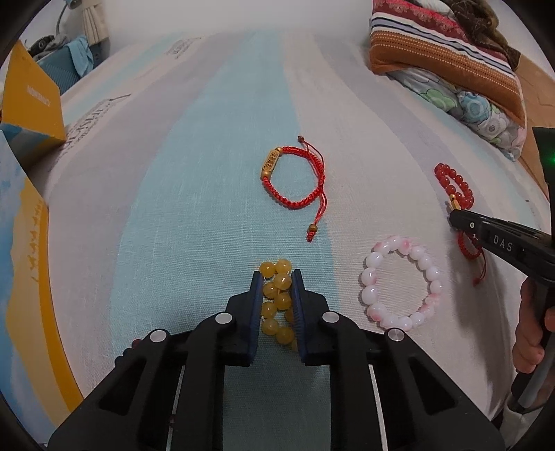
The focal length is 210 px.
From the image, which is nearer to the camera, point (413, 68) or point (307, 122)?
point (307, 122)

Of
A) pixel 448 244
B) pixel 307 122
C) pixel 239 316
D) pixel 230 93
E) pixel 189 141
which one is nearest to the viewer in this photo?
pixel 239 316

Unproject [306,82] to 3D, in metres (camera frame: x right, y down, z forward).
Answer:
(0.063, -0.297, 0.358)

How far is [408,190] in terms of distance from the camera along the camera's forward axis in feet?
0.611

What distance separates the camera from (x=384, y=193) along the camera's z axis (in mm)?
177

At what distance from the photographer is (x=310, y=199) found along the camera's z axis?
0.156 meters

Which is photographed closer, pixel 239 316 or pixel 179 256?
pixel 239 316

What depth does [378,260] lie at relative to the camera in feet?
0.438

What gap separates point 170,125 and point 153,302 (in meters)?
0.210

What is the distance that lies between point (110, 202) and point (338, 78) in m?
0.534

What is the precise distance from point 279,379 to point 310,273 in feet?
0.219

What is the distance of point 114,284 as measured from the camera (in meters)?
0.110

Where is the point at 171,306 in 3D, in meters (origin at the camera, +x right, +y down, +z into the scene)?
(-0.062, 0.047, 0.110)

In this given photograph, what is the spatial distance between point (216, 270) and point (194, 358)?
7.3 centimetres

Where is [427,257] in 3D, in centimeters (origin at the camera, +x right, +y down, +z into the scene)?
(11.9, 2.3, 13.4)

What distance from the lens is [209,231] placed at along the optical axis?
13.9cm

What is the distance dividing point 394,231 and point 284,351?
0.404 ft

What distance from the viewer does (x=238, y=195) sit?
0.158 m

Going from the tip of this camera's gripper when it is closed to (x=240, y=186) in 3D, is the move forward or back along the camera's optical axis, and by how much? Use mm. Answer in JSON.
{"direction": "forward", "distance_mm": 33}

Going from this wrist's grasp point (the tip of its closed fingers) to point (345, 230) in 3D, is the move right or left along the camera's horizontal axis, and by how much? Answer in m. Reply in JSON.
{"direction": "right", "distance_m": 0.051}

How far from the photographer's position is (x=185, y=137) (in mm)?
201

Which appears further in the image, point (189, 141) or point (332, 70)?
point (332, 70)

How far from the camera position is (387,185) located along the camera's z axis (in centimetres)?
18.5

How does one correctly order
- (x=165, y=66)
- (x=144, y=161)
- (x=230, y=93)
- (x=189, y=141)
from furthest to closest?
(x=165, y=66) > (x=230, y=93) > (x=189, y=141) > (x=144, y=161)

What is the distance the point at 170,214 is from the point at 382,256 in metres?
0.156

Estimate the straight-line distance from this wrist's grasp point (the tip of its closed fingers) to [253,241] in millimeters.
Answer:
30

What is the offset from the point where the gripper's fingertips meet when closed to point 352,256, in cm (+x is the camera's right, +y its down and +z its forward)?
(5.3, -1.5, 0.8)
